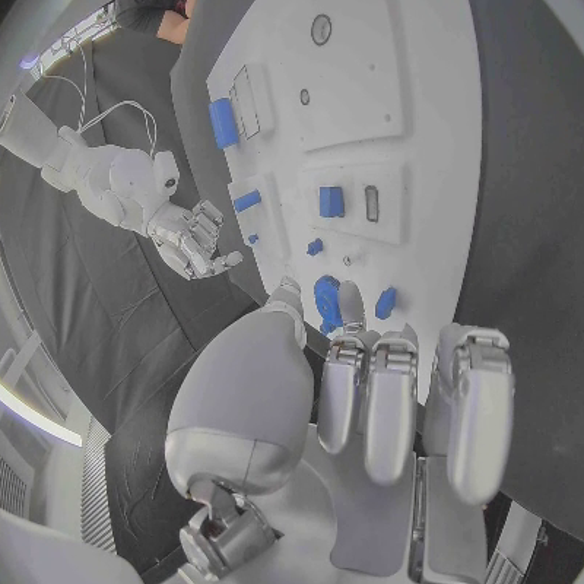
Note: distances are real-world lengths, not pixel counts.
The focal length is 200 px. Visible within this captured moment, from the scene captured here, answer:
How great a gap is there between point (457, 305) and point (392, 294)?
59 millimetres

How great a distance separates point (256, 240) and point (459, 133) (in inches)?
12.03

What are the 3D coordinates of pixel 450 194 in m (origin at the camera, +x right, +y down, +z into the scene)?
(0.099, -0.053, 0.096)

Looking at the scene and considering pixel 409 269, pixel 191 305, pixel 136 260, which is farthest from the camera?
pixel 191 305

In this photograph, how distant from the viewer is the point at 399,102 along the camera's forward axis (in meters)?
0.091

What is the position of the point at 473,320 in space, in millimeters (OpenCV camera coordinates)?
(141, 15, 112)

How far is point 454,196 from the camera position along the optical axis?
9.4cm

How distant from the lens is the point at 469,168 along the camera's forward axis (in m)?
0.080

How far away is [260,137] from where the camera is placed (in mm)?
228

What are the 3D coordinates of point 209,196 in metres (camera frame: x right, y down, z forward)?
(-0.236, -0.219, 0.521)

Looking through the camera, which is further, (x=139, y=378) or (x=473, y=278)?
(x=139, y=378)

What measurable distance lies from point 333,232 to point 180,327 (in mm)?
1227

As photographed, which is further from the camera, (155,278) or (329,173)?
(155,278)

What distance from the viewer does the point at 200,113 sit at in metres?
0.353

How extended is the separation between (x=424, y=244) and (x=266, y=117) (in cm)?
18.9

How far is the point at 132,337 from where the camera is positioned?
0.951 metres

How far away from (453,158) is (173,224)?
300mm

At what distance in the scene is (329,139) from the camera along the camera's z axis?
5.73 inches

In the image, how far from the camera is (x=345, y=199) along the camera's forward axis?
0.163m

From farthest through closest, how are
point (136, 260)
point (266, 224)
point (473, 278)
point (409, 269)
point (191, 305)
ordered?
point (191, 305), point (136, 260), point (266, 224), point (409, 269), point (473, 278)

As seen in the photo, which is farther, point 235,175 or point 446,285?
point 235,175

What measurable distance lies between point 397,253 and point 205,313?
4.412 feet

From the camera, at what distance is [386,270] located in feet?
0.551
